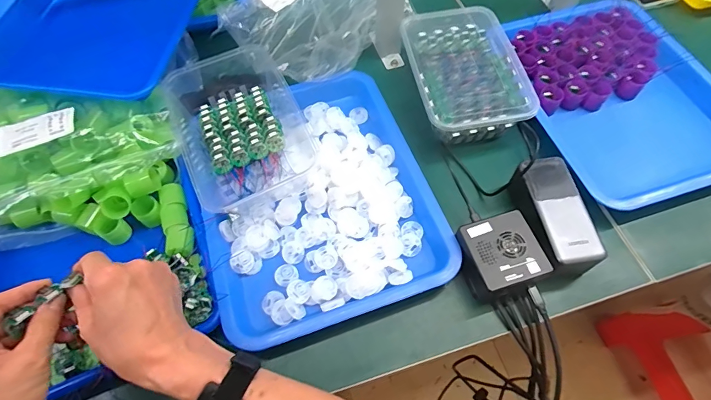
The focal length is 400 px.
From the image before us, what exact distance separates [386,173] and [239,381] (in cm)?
28.9

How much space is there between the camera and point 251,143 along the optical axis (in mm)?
497

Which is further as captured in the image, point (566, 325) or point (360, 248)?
point (566, 325)

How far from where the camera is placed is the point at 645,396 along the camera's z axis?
3.409ft

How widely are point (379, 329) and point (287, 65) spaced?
0.410 m

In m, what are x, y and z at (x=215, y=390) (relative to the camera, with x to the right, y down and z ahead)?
(-0.104, 0.142, 0.297)

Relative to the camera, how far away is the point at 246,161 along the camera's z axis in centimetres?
50.5

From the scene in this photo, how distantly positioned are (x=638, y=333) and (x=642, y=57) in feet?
2.523

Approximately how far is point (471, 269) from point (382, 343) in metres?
0.132

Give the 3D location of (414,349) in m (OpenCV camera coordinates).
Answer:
(0.062, 0.156, 0.420)

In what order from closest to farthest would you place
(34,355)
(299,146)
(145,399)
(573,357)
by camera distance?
1. (34,355)
2. (145,399)
3. (299,146)
4. (573,357)

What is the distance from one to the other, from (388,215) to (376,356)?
0.513 feet

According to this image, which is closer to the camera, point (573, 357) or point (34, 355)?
point (34, 355)

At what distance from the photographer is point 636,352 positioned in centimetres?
102.5

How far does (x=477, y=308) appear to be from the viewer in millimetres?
440

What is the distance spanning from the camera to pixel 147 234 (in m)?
0.488

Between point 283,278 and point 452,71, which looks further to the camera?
point 452,71

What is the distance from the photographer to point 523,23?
0.608 meters

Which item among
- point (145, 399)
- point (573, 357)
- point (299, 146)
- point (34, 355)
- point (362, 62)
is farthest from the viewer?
point (573, 357)

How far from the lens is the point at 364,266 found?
43.8cm

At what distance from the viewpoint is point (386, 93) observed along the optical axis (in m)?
0.611

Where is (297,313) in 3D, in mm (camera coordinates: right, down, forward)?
(-62, 120, 425)

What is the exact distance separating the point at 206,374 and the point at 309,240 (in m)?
0.197
